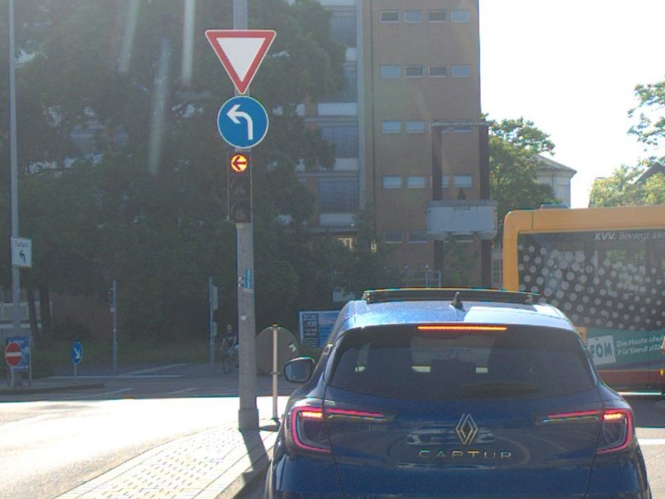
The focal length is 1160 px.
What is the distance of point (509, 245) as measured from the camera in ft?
64.4

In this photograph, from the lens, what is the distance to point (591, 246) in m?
21.4

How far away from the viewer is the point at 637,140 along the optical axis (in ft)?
232

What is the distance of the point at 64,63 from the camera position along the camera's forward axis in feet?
173

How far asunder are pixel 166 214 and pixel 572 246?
34389 millimetres

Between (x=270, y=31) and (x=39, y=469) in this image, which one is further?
(x=270, y=31)

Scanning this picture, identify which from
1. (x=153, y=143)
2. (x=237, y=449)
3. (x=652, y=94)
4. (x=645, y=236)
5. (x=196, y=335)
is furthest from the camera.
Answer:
(x=652, y=94)

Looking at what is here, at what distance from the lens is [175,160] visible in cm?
5135

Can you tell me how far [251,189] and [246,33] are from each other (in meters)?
40.4

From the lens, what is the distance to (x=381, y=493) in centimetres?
480

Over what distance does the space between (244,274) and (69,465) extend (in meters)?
48.9

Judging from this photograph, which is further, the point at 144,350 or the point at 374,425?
the point at 144,350

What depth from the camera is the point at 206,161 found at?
52929mm

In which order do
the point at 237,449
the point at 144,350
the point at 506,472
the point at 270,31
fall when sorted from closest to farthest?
the point at 506,472 → the point at 237,449 → the point at 270,31 → the point at 144,350

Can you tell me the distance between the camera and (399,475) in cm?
480

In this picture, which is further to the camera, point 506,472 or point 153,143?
point 153,143

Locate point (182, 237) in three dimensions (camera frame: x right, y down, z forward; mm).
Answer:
(-6595, -484, 52368)

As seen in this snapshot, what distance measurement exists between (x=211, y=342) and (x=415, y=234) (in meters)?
30.2

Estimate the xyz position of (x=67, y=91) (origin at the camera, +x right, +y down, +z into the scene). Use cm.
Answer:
(-1120, -637, 5099)

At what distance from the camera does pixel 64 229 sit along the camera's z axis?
49819 millimetres

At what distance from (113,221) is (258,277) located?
6.83 meters

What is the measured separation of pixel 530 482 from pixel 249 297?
49357 millimetres

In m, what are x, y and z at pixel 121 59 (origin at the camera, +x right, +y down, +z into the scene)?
(-9.06, -7.83, 51.84)
